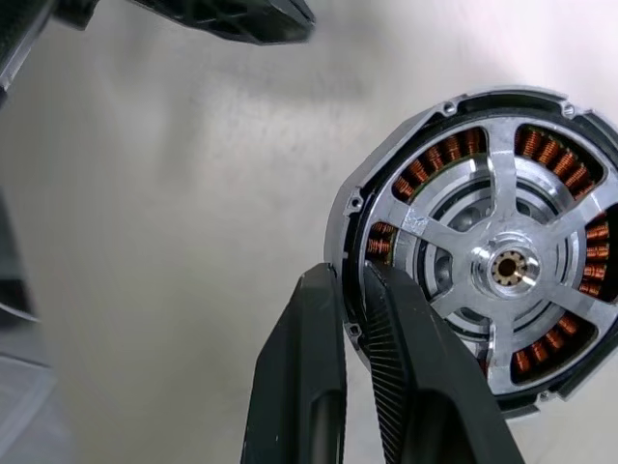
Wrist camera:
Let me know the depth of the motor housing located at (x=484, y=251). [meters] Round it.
0.09
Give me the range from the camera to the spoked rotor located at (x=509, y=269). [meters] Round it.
0.09
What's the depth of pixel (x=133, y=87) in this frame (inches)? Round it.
6
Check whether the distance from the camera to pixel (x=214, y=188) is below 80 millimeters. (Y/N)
N
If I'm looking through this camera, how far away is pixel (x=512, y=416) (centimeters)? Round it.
9
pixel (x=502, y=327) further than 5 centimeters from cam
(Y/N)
Y
